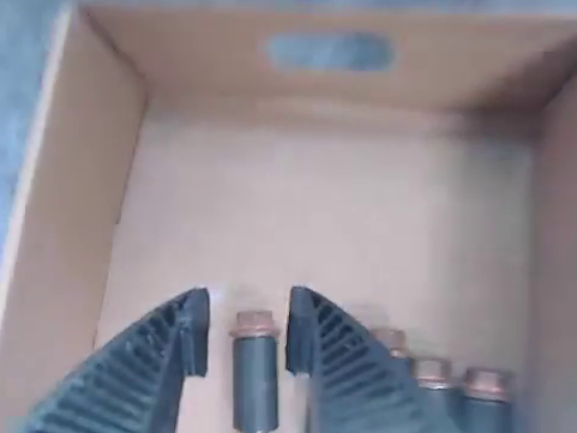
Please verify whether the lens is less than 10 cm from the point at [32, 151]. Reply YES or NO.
NO
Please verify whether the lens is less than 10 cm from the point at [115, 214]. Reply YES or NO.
NO
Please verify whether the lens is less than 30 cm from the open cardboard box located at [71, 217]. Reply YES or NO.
YES
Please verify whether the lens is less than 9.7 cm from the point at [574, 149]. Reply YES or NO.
NO
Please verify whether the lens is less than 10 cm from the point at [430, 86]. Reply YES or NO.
NO
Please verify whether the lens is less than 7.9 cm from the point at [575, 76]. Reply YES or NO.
NO
